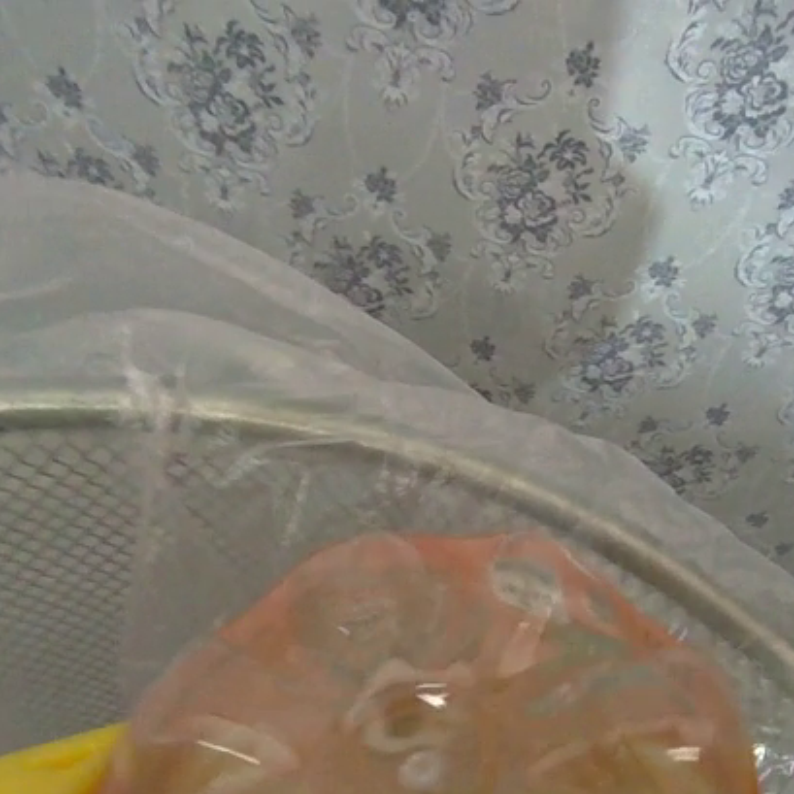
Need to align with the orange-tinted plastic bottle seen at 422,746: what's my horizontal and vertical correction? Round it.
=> 0.01 meters left and 0.01 meters up should do it.
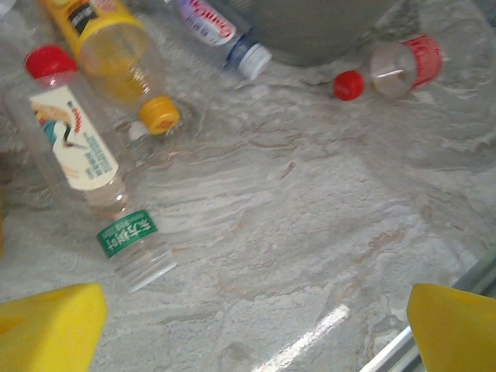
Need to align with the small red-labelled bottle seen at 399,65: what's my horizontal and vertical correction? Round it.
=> 0.16 meters right and 0.05 meters up should do it.
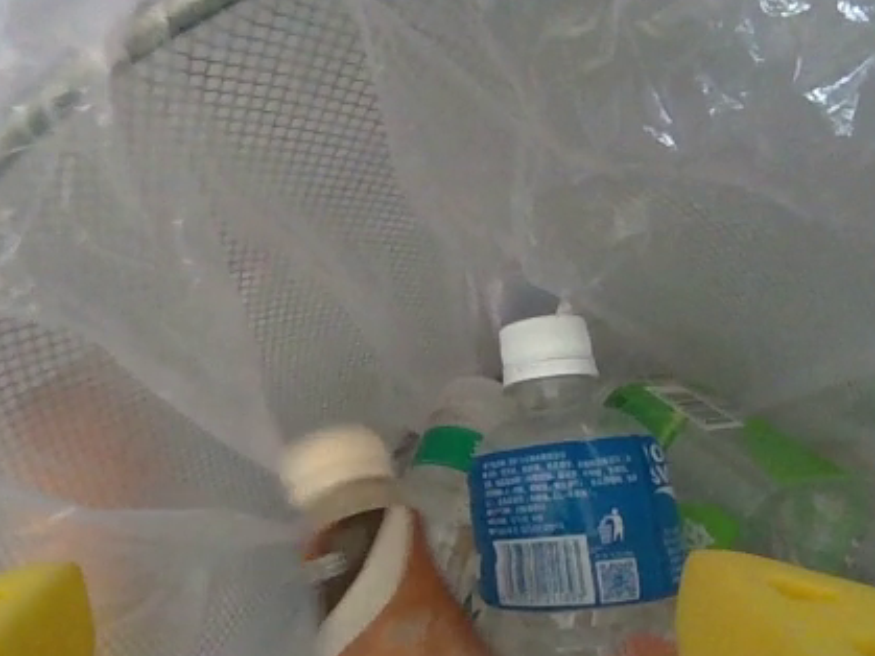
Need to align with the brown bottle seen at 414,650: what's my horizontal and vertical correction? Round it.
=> 0.01 meters right and 0.10 meters down should do it.
